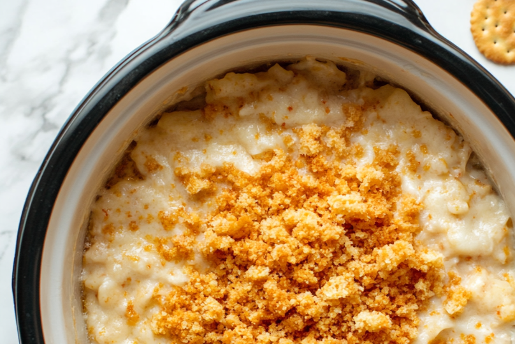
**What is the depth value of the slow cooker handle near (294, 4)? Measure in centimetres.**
37.1

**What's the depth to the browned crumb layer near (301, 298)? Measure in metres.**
0.407

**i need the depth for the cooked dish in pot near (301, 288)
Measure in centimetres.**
41.4

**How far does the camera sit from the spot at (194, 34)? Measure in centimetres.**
36.8

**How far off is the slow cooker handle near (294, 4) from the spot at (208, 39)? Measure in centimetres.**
4.0

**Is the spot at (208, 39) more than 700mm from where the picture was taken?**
no

